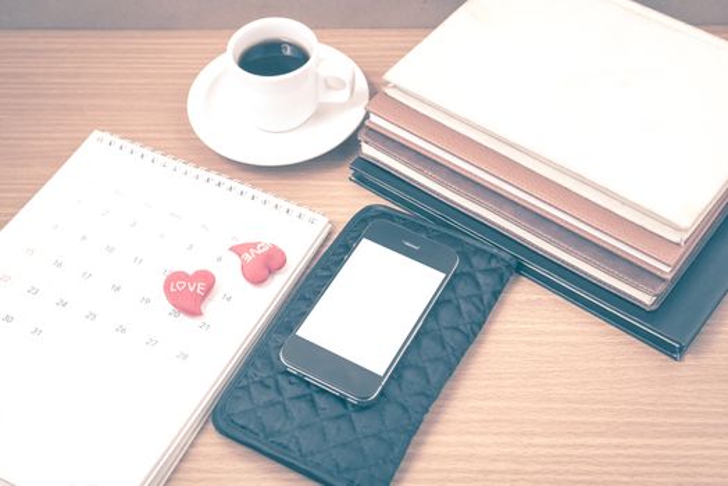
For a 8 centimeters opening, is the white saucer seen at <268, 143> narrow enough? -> nope
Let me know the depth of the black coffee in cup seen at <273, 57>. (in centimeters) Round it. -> I'd estimate 85 centimeters.
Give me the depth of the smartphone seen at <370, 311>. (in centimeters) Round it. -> Its depth is about 77 centimeters.
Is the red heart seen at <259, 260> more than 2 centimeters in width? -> yep
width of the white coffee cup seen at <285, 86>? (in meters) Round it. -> 0.08 meters or so.
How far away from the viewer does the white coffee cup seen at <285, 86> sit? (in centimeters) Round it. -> Depth: 82 centimeters.
